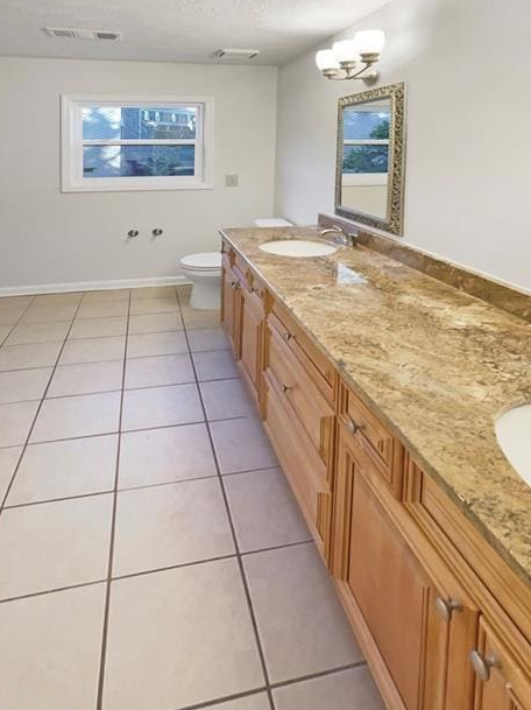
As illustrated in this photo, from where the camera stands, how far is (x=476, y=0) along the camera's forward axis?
78.6 inches

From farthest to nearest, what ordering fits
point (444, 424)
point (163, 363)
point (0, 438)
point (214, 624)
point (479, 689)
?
point (163, 363)
point (0, 438)
point (214, 624)
point (444, 424)
point (479, 689)

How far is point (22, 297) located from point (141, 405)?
8.31 ft

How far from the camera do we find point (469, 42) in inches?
80.3

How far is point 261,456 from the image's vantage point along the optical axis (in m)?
2.50

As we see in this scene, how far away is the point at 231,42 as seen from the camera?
386cm

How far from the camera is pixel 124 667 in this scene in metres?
1.46

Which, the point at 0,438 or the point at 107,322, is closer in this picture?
the point at 0,438

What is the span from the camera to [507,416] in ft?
3.79

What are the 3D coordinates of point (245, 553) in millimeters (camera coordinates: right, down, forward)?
(-69, 665, 1902)

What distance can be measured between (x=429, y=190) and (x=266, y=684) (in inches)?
74.1

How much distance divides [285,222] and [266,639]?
3.64 metres

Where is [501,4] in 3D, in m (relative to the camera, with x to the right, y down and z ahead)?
(0.73, -1.09, 1.87)

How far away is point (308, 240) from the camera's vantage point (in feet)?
10.1

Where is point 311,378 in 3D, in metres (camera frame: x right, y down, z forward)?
(0.14, 0.07, 1.73)

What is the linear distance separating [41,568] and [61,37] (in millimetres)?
3335

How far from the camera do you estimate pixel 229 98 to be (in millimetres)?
4986

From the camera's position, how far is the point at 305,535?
1997mm

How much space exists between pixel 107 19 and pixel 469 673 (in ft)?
11.4

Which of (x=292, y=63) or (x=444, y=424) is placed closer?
(x=444, y=424)

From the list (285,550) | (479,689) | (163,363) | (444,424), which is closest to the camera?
(479,689)

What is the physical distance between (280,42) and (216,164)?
1.46 metres

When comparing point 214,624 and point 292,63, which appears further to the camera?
point 292,63
